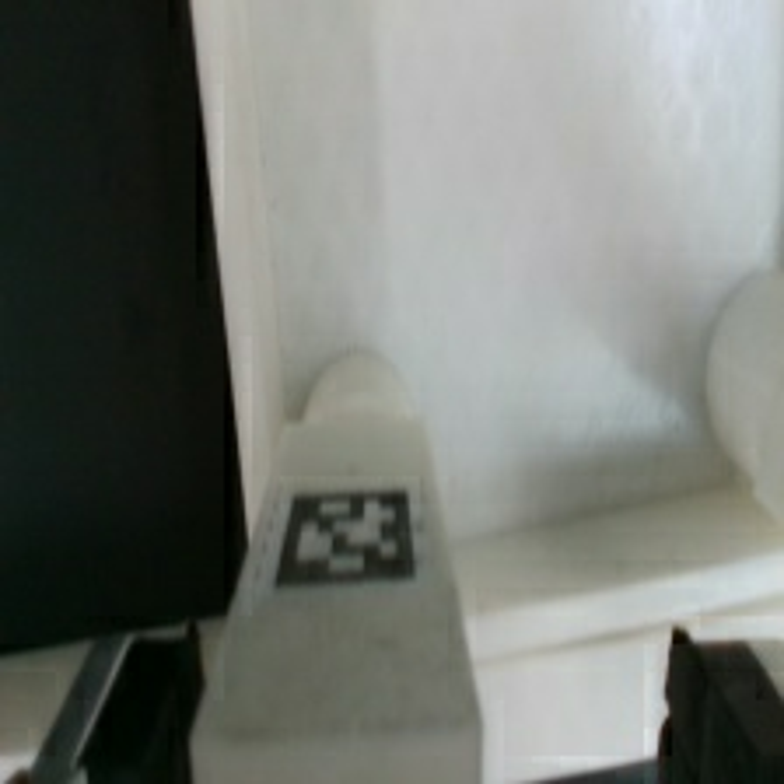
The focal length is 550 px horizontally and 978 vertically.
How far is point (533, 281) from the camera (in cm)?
15.1
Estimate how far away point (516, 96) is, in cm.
14.4
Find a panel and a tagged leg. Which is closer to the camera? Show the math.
Panel: pixel (526, 316), depth ≈ 15.3 cm
Tagged leg: pixel (351, 561), depth ≈ 8.4 cm
Depths: 8.4 < 15.3
Closer to the camera: tagged leg
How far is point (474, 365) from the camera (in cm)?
15.4
